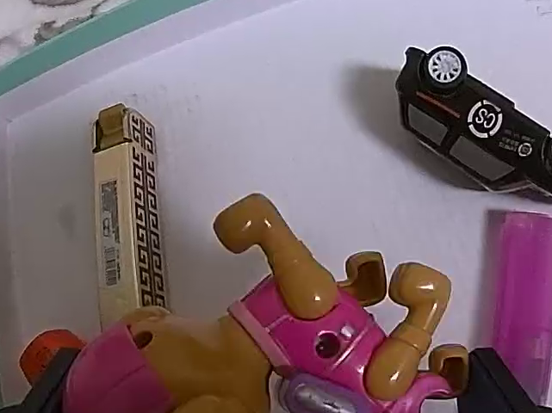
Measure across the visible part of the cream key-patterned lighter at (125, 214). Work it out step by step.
Actual size ≈ 2.2 cm
Edges: (94, 216), (159, 212)
Size in pixels = sqrt((159 - 94)^2 + (216 - 212)^2) = 65 px
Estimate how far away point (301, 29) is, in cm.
19.6
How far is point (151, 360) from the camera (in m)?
0.088
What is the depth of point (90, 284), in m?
0.183
